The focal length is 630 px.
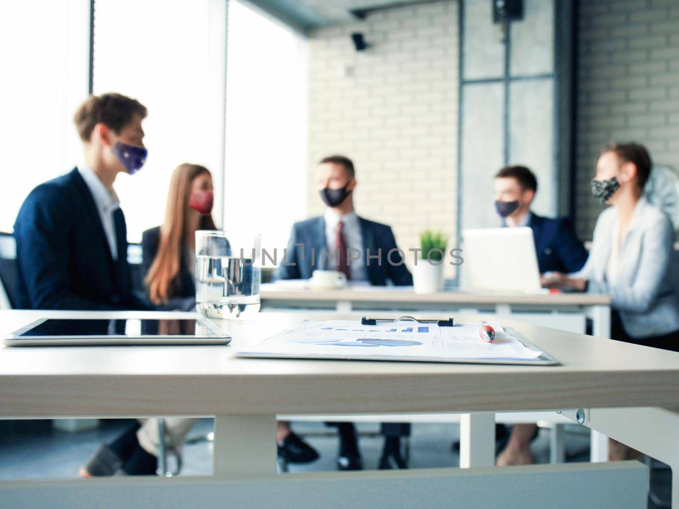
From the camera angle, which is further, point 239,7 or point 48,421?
point 239,7

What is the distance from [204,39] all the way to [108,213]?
2.71 meters

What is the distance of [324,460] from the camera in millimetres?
2666

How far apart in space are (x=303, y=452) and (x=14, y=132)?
2045 millimetres

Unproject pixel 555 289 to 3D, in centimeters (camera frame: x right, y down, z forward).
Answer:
(84, 14, 244)

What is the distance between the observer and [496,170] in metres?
4.59

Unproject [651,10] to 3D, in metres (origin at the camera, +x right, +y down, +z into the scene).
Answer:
(2.36, -1.85, 4.71)

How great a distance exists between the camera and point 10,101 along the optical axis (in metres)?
3.03

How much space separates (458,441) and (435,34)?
3.63m

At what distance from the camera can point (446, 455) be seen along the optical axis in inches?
108

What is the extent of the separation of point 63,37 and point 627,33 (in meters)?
3.98

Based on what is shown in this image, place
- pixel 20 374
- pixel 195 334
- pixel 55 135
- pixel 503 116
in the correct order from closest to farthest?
pixel 20 374 → pixel 195 334 → pixel 55 135 → pixel 503 116

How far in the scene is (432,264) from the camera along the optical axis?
7.73 feet

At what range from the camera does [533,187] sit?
3.28 meters

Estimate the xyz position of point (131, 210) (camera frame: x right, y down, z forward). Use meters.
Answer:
(-1.25, -0.27, 3.80)

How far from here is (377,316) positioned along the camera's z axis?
41.3 inches

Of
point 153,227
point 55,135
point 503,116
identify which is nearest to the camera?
point 153,227

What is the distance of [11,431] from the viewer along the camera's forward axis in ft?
9.98

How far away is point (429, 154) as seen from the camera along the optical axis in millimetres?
5320

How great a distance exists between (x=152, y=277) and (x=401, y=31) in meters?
3.74

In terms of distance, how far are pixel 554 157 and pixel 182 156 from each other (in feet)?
8.49

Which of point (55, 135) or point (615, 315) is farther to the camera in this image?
point (55, 135)

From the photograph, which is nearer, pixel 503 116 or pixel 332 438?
pixel 332 438
